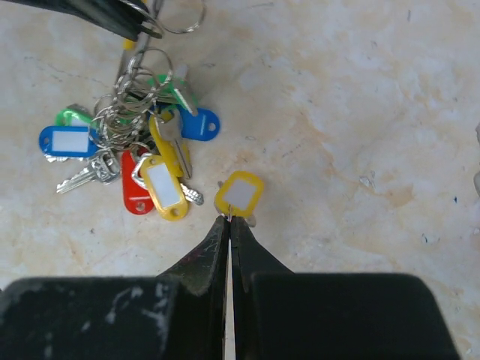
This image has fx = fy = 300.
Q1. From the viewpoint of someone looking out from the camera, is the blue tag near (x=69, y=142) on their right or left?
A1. Left

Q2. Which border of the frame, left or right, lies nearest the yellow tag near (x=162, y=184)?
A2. Left

